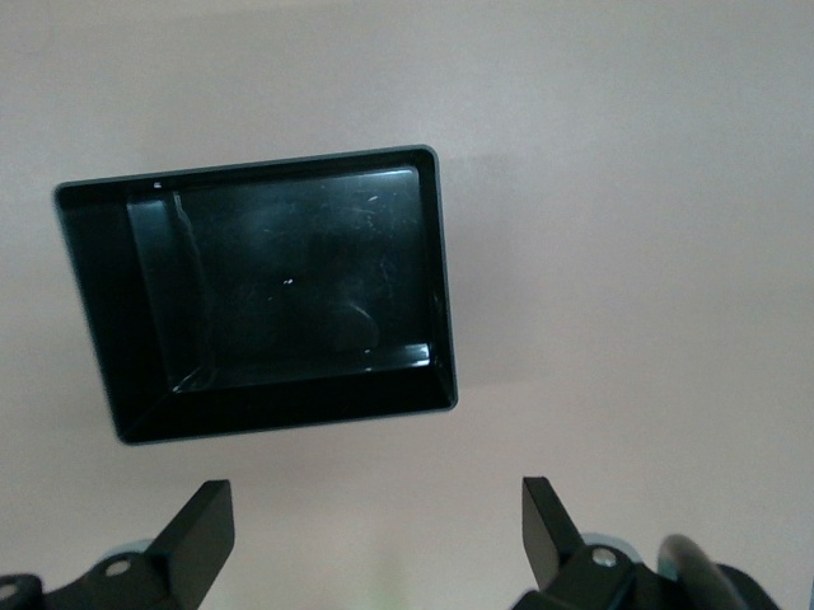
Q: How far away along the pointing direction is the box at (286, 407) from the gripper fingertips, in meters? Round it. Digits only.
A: 0.33
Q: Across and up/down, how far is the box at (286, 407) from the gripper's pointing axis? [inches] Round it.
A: 4 to the left, then 3 down
